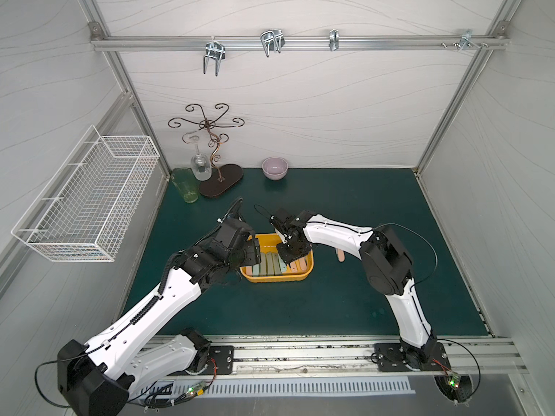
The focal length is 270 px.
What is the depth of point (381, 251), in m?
0.61
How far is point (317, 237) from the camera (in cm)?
66.4
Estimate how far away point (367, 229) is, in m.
0.59
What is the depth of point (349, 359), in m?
0.77
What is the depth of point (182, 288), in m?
0.48
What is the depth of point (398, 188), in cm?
119.9
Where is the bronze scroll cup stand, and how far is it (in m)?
(222, 181), 1.179 m
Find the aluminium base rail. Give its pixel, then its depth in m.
(339, 355), 0.770 m
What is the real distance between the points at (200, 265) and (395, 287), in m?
0.39
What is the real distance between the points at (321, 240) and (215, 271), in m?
0.26
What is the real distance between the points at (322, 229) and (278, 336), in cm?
40.7
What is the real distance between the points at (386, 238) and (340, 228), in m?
0.11
